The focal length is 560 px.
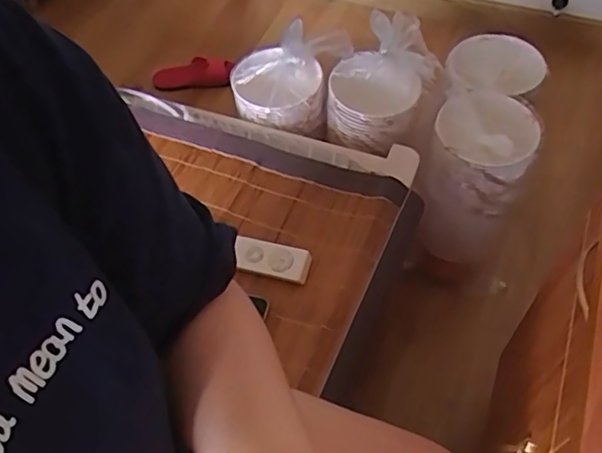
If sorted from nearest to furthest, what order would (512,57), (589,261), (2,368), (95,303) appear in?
1. (2,368)
2. (95,303)
3. (589,261)
4. (512,57)

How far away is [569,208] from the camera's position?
165.7 cm

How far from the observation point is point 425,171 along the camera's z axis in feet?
3.298

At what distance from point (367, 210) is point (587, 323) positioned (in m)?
0.365

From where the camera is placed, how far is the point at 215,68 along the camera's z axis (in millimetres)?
1671

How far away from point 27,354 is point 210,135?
73.6cm

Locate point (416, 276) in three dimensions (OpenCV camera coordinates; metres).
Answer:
(0.241, 0.104, 1.169)

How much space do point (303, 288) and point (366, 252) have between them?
3.97 inches

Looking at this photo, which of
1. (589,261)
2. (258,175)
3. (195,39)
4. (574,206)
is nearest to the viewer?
(589,261)

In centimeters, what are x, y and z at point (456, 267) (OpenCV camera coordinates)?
(32.1, 8.5, 115.9)

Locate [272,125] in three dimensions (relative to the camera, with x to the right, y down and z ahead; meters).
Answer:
(-0.051, -0.180, 1.005)

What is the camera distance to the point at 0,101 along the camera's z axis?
0.801 ft

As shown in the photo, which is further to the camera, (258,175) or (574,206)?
(574,206)

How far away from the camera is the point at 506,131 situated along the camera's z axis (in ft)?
2.994

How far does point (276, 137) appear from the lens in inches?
38.08

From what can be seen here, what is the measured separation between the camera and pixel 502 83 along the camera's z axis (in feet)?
3.282

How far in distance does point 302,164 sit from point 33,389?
689 millimetres

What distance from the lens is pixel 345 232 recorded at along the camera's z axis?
0.807 meters

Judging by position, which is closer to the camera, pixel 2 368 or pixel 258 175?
pixel 2 368

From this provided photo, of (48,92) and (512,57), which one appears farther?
(512,57)

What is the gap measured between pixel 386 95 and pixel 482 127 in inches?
6.75

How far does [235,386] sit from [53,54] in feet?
0.664

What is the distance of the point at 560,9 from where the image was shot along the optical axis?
152.1cm
